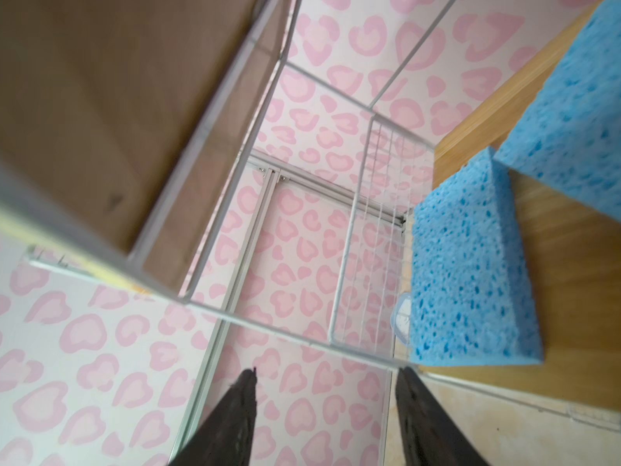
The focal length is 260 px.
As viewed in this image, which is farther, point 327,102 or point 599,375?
point 327,102

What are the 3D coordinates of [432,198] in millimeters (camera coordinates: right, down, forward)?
(98, -26, 203)

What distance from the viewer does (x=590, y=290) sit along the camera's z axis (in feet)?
0.331

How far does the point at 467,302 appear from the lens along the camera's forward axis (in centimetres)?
14.4

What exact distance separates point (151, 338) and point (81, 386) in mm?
124

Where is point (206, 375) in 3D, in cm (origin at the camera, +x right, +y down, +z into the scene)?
(-20.6, 26.4, 53.1)

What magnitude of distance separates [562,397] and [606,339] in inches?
1.08

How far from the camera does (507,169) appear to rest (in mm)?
156

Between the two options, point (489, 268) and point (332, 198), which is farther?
point (332, 198)

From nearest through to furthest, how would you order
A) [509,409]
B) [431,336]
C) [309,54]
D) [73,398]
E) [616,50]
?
1. [616,50]
2. [431,336]
3. [509,409]
4. [309,54]
5. [73,398]

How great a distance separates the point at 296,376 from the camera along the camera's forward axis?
60.9 cm

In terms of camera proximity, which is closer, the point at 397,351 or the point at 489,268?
the point at 489,268

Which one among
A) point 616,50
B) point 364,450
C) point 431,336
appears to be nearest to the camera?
point 616,50

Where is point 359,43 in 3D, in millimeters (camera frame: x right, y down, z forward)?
(79, -278, 408)

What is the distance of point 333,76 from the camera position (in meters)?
0.468

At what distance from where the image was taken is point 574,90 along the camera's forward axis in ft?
0.388

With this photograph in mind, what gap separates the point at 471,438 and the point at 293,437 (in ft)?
1.199

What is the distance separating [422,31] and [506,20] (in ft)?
0.341

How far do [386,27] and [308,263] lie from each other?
489mm

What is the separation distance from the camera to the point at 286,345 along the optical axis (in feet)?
2.041

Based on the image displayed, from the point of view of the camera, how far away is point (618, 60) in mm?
104

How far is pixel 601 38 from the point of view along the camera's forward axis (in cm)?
11.4

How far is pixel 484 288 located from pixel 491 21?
1.255ft
